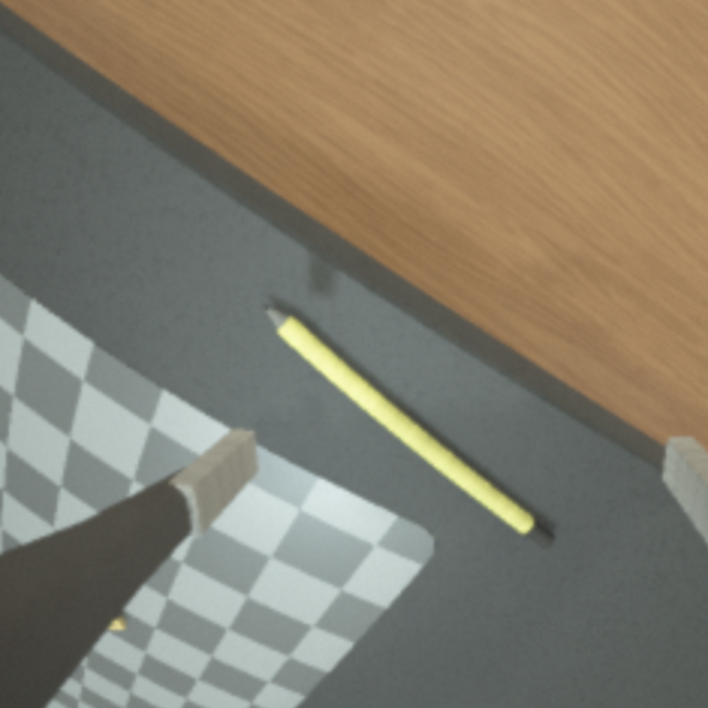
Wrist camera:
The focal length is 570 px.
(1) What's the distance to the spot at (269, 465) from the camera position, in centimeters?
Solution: 22.0 centimeters
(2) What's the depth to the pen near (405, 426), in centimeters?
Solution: 19.6 centimeters
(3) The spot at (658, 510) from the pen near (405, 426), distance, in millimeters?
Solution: 112 millimeters
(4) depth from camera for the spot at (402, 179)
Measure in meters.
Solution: 1.064 meters
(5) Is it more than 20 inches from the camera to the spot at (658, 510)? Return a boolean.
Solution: false
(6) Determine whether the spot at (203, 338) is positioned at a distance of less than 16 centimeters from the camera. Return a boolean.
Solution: false
